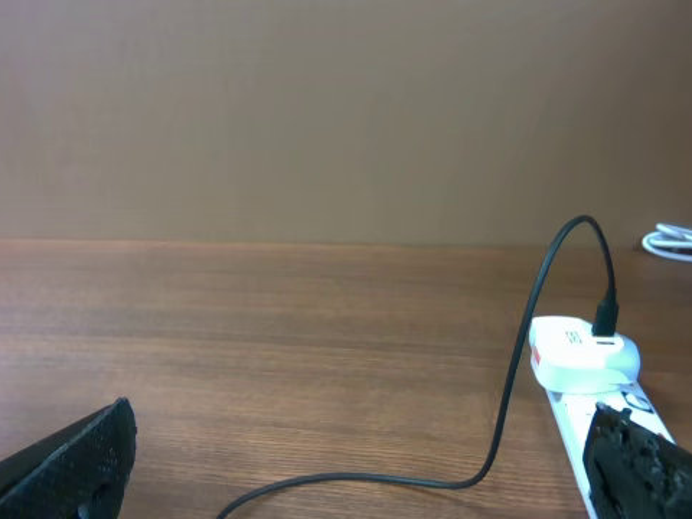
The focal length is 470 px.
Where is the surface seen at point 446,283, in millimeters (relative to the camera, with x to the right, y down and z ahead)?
(117, 28, 539)

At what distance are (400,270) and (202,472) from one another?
1.079ft

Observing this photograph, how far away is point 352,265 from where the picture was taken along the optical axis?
0.586 m

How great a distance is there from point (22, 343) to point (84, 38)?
0.367 meters

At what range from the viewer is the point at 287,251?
63.3 cm

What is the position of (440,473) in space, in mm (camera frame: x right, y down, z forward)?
(62, 141, 304)

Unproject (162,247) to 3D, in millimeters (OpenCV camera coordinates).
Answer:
(-255, -17, 658)

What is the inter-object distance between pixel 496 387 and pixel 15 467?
1.184ft

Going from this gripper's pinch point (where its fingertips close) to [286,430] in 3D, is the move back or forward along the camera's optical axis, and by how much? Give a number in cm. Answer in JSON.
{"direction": "forward", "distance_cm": 25.1}

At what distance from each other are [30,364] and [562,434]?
0.452m

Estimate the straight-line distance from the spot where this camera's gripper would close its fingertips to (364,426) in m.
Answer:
0.266

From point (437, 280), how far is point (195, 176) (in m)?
0.350

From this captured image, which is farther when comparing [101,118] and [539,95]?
[101,118]

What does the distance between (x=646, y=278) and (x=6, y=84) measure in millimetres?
827

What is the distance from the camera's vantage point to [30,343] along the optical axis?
1.503ft

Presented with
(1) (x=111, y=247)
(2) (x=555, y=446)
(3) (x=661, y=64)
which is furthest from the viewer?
(1) (x=111, y=247)

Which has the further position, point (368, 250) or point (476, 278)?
point (368, 250)

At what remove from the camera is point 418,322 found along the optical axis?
18.36 inches

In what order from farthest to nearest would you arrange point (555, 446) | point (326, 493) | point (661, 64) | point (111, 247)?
point (111, 247) > point (661, 64) > point (555, 446) > point (326, 493)

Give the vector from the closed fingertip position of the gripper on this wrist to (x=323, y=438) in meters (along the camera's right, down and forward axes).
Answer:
(-0.019, 0.094, 0.241)

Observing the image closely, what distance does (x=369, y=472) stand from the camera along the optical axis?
0.308 metres

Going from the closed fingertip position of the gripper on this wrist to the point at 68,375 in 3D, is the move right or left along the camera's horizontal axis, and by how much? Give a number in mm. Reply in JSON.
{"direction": "left", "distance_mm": 244}

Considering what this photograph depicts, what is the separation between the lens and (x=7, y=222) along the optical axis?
701 mm

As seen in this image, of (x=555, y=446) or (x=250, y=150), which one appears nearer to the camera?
(x=555, y=446)

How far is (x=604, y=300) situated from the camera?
33.2 cm

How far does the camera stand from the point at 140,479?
0.311m

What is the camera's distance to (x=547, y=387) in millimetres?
340
